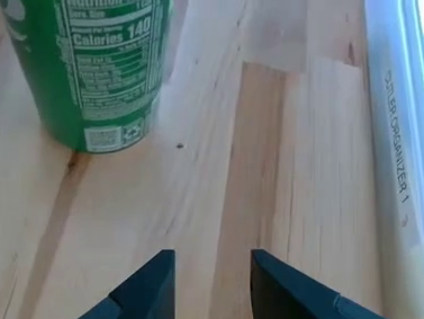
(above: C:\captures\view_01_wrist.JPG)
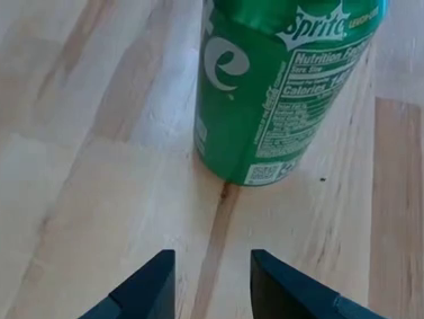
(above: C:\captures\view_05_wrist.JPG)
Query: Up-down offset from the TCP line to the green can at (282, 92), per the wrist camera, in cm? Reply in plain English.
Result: A correction of 4.7 cm up.
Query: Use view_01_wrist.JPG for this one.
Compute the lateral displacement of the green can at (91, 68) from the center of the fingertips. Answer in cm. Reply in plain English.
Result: Close to 4.3 cm left.
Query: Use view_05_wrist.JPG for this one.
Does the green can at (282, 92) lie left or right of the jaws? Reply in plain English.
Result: Right, as far as I can tell.
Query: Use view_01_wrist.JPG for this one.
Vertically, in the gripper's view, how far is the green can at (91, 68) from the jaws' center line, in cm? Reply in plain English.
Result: Approximately 5.5 cm up.
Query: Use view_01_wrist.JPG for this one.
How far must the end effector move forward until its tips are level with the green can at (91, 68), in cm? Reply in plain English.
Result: About 4.5 cm along the axis.
